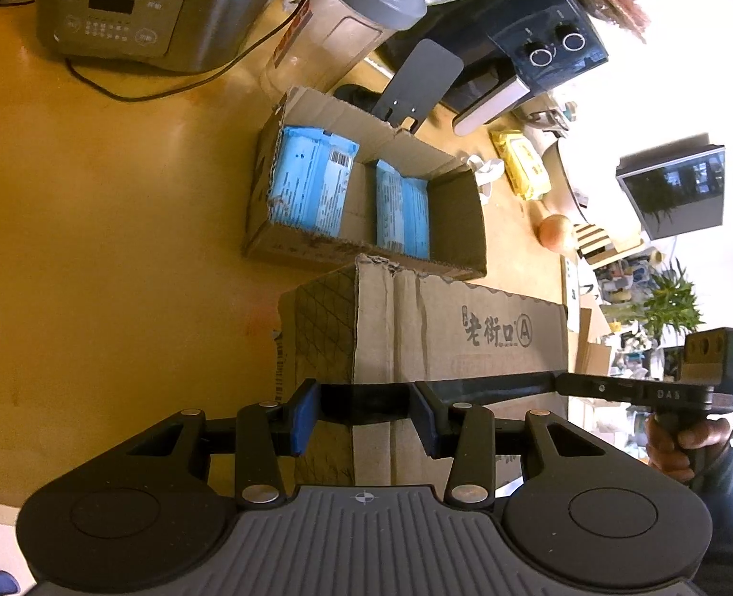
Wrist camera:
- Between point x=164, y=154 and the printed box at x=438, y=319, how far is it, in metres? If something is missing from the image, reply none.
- about 0.251m
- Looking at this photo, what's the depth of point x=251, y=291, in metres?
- about 0.273m
